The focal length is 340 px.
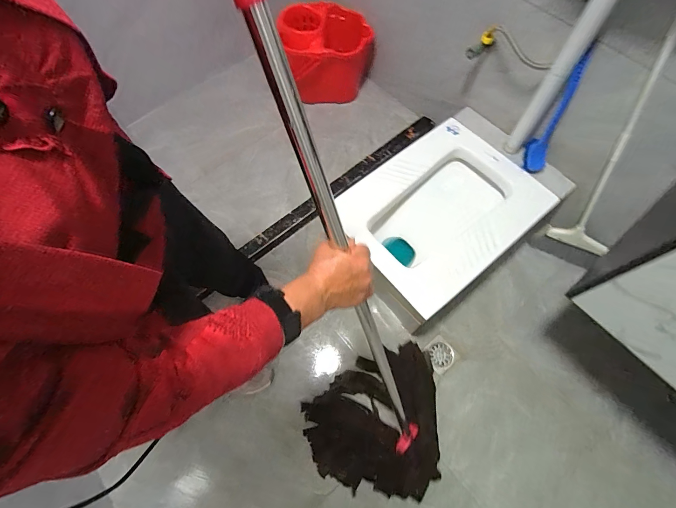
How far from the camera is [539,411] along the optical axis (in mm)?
1039

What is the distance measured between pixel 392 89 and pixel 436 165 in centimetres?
54.7

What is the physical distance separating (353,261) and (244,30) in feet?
4.902

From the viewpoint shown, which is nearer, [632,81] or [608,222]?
[632,81]

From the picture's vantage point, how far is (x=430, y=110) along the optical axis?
138.6cm

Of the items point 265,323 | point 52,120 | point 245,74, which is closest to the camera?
point 52,120

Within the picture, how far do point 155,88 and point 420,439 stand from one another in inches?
67.75

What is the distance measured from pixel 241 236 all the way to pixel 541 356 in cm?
111.0

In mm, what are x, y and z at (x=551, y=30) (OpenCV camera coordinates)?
(557, -584, 875)

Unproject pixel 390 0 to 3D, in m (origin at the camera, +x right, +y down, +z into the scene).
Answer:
(0.195, -0.943, 1.249)

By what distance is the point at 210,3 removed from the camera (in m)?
1.407

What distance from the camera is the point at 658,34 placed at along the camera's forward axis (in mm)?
710

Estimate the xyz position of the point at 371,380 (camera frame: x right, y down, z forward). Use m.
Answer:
(0.108, 0.403, 1.067)

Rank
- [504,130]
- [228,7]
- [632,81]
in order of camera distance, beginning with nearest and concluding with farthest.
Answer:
[632,81], [504,130], [228,7]

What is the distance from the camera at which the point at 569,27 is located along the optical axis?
83.1cm

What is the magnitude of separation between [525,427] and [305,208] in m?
1.009

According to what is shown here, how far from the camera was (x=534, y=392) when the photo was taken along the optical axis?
1057 millimetres

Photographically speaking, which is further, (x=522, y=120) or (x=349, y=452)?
(x=522, y=120)

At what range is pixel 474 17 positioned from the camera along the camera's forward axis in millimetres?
1018

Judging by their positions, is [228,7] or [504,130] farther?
[228,7]

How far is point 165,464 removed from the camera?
99.9cm

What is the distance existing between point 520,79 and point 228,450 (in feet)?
4.720

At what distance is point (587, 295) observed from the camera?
0.688 metres
